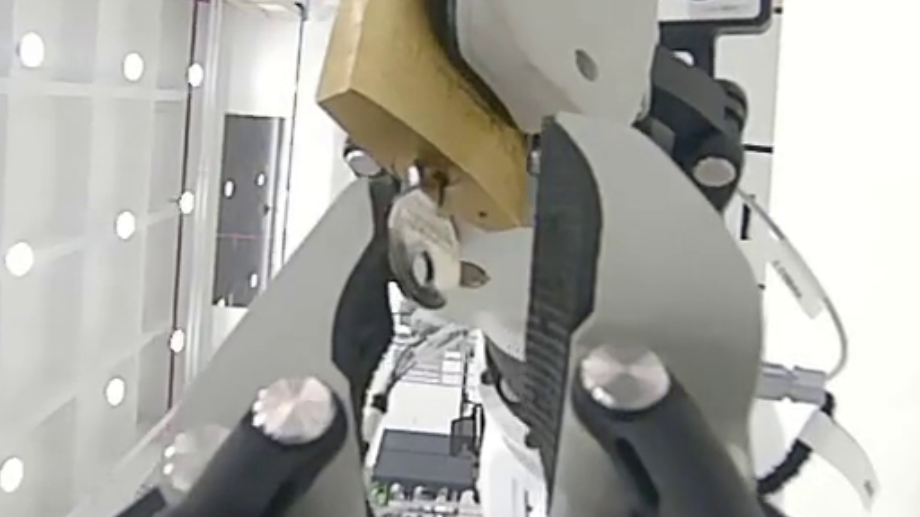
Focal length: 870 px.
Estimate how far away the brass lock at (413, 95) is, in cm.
16.6
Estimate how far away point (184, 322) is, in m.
7.48
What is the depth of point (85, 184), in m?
6.26
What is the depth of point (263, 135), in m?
7.30
